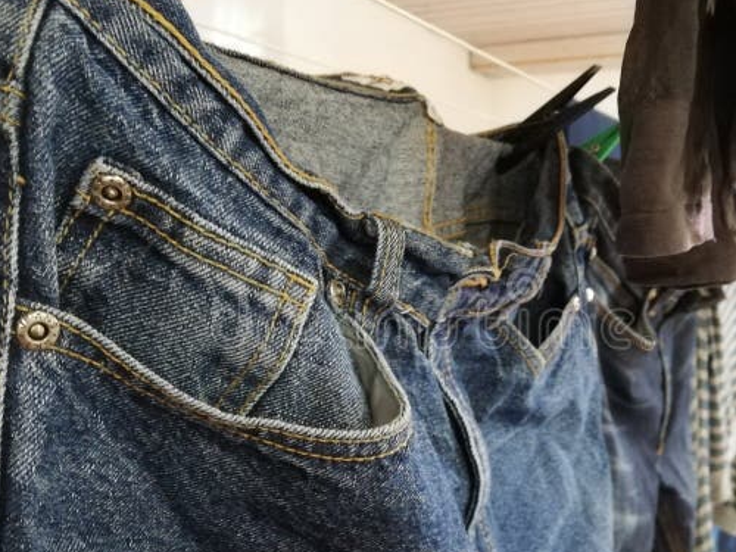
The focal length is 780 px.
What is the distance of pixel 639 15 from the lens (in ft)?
1.73

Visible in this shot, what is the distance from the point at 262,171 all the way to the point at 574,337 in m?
0.38

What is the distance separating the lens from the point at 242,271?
39cm

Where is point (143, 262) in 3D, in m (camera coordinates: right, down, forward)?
(-0.10, -0.01, 0.38)

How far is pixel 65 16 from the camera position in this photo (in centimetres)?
34

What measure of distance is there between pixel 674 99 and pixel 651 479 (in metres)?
0.52

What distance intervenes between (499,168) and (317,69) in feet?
3.16

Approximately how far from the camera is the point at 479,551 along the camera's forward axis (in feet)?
1.70

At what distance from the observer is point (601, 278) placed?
796 mm

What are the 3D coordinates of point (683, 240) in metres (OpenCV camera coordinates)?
(0.22, -0.02, 0.52)

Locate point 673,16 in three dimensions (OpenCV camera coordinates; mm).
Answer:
(199, -168, 500)

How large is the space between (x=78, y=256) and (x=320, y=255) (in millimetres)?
134

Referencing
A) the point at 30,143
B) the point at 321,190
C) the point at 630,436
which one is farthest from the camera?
the point at 630,436

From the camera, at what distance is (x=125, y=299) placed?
374mm

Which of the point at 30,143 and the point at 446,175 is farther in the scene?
the point at 446,175

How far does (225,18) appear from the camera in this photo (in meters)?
1.34

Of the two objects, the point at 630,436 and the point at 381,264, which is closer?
the point at 381,264

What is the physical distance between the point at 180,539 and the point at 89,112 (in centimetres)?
21

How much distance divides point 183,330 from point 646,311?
2.00 ft

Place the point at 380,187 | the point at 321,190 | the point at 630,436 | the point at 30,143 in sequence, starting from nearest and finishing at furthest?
the point at 30,143, the point at 321,190, the point at 380,187, the point at 630,436

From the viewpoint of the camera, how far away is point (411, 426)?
1.31 feet

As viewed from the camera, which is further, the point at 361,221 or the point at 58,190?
the point at 361,221

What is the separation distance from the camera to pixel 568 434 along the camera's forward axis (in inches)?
27.6
